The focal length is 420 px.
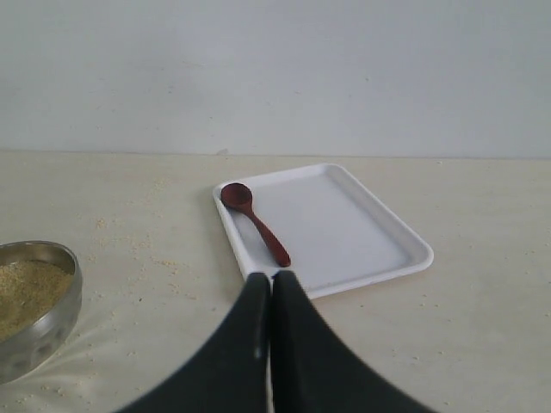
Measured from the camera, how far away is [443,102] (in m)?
0.62

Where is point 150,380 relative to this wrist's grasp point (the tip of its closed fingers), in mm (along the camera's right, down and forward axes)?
(-97, 120, 218)

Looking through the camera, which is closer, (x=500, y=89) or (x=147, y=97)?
(x=500, y=89)

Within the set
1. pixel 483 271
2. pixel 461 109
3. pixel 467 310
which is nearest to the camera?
pixel 467 310

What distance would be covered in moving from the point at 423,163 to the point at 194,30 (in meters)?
0.40

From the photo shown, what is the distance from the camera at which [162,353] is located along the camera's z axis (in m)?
0.36

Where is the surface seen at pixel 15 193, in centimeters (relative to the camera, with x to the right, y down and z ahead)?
(-38.3, 0.7, 63.7)

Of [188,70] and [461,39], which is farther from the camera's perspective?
[188,70]

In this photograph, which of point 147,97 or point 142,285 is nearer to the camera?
point 142,285

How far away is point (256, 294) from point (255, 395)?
0.04 meters

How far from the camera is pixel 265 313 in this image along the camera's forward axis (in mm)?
92

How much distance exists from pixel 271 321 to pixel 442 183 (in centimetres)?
55.0

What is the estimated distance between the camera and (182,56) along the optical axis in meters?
0.65

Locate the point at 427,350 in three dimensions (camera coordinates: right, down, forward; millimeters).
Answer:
(126, 133, 350)

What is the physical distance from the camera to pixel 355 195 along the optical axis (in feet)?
1.87

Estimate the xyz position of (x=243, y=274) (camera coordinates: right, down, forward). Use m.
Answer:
(-0.031, 0.089, 0.436)

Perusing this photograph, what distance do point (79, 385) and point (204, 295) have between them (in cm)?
12.8

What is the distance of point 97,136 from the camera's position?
0.74 meters

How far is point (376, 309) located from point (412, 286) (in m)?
0.05

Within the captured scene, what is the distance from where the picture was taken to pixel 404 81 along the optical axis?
2.011 ft

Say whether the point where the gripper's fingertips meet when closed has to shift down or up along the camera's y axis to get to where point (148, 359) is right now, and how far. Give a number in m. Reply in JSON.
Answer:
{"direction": "down", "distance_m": 0.111}

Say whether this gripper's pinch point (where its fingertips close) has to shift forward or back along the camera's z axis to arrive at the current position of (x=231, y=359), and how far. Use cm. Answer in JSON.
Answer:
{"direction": "back", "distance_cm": 4.6}

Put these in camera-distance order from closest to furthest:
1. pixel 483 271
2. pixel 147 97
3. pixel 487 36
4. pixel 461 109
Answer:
pixel 483 271, pixel 487 36, pixel 461 109, pixel 147 97

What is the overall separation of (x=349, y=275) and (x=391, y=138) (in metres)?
0.30

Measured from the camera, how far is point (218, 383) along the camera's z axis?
0.217ft

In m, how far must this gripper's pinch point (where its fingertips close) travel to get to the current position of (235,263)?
0.35

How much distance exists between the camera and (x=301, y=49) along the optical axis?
2.007ft
